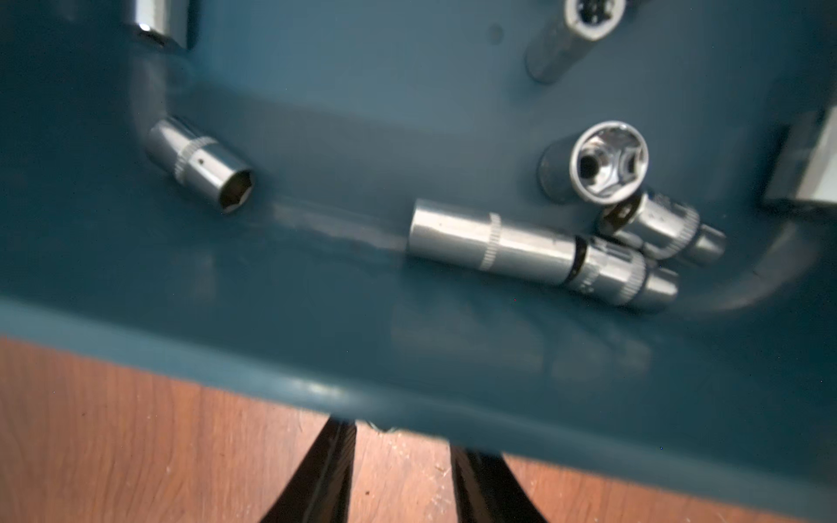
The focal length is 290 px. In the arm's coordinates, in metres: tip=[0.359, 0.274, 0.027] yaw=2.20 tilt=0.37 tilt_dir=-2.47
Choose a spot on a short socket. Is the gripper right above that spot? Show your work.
Short socket: at (202, 164)
Where the gripper would land: (410, 399)
Gap right in the image ≈ -0.065 m
Gap up in the image ≈ 0.078 m
Image right, in the arm's axes = (cos(yaw), sin(yaw)) = (cos(2.20), sin(2.20)) = (-0.589, 0.808)
Image up, in the arm's axes = (-sin(yaw), cos(yaw)) = (-0.808, -0.589)
Move = gap right × image right + gap up × image up = -0.065 × (-0.589, 0.808) + 0.078 × (-0.808, -0.589) = (-0.025, -0.098) m
Goal = tip + move = (0.359, 0.274) + (-0.025, -0.098) = (0.334, 0.176) m
Distance to move = √((-0.025)² + (-0.098)²) = 0.101 m
Lined up (within 0.02 m)? 0.101 ≥ 0.02, so no
